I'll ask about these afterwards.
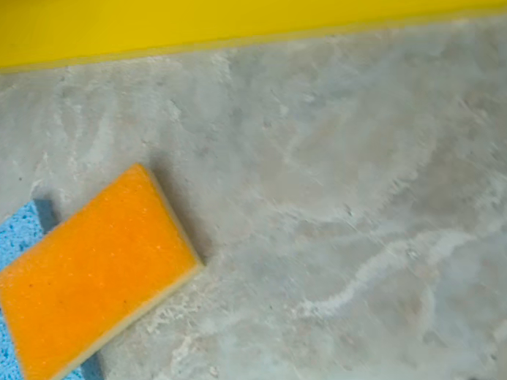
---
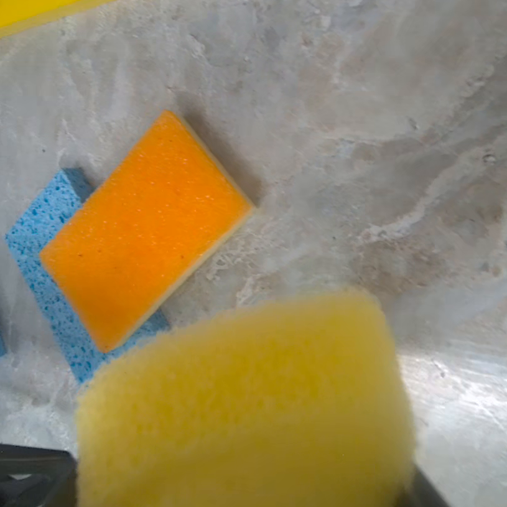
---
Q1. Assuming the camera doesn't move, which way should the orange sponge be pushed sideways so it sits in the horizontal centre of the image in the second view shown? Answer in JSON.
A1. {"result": "right"}

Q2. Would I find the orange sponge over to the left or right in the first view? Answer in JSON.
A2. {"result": "left"}

